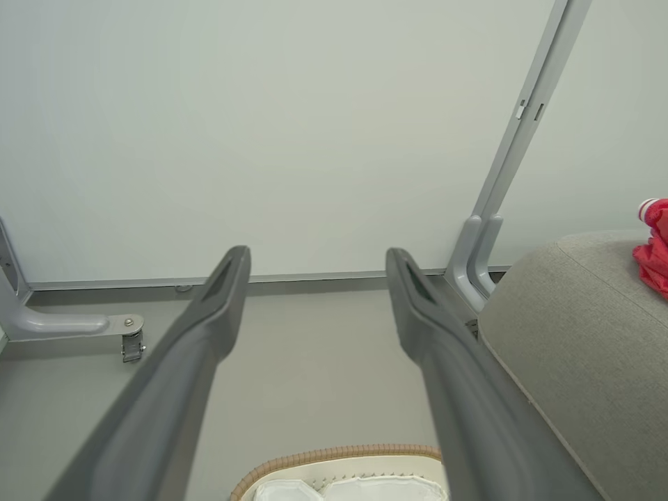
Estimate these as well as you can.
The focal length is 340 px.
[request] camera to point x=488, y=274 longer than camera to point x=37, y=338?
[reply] Yes
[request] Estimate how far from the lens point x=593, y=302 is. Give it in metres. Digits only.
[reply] 0.490
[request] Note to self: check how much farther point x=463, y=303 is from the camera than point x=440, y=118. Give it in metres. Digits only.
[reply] 0.196
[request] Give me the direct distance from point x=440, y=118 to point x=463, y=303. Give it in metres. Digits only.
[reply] 0.448
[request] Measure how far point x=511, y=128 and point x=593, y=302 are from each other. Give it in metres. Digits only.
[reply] 0.408
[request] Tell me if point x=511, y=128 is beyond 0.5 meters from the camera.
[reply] Yes
